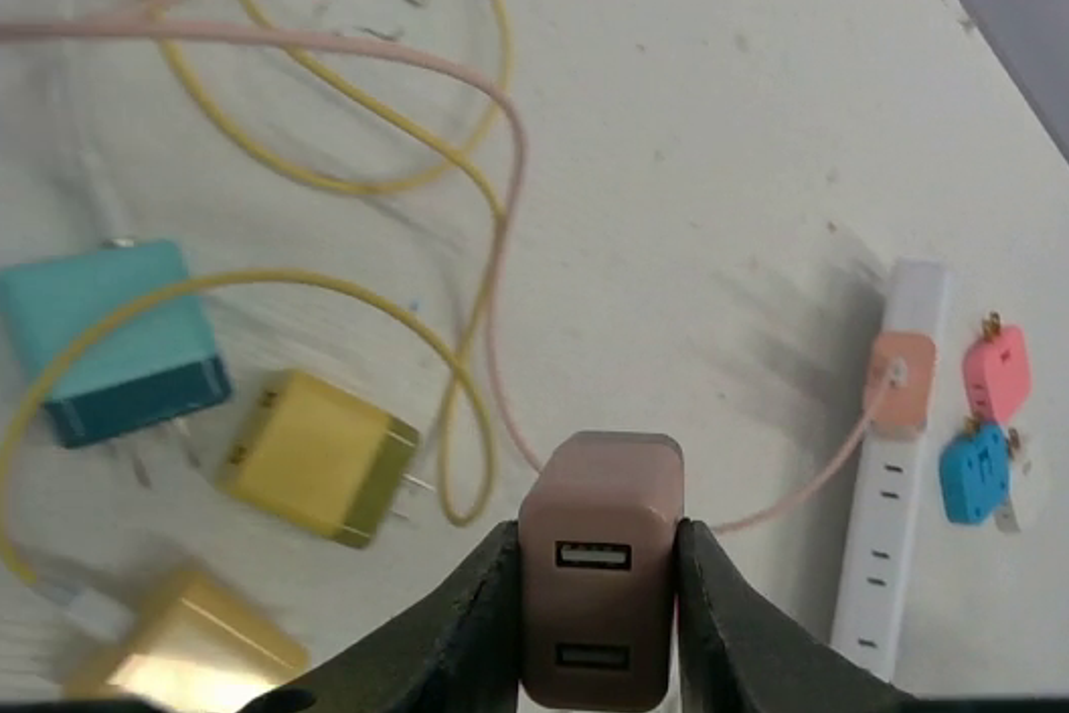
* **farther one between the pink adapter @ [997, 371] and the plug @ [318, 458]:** The pink adapter.
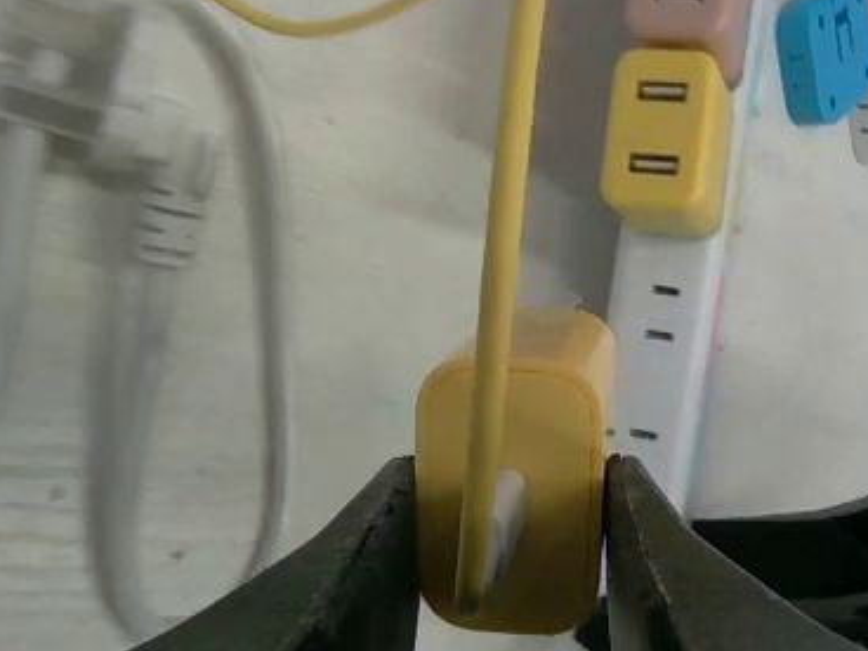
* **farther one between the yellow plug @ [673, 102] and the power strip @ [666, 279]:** The power strip.
